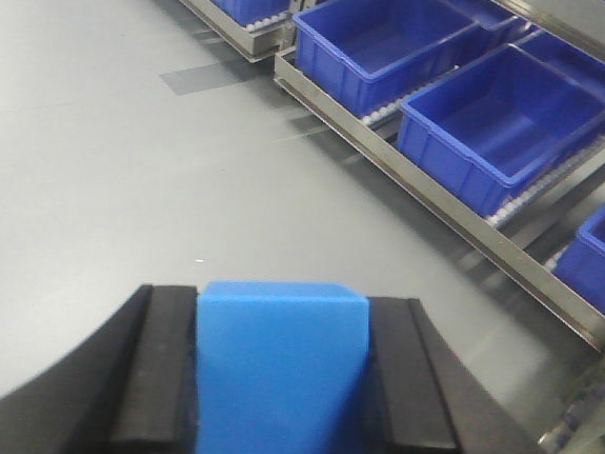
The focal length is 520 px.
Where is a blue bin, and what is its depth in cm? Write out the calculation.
Position in the image: (503, 119)
Endpoints: (427, 172), (561, 74)
Span in the image = √((561 − 427)² + (172 − 74)²) = 166 px
Physical span ≈ 45.4 cm
Distance from the camera = focal length × physical span / span in the image = 520 × 45.4 / 166 = 142.2 cm
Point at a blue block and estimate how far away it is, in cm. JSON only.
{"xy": [283, 347], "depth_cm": 10.9}
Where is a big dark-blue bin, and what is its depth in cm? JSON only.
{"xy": [372, 45], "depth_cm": 165.8}
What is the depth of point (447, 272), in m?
1.44
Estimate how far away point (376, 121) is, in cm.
148.8
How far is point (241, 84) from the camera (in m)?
1.84
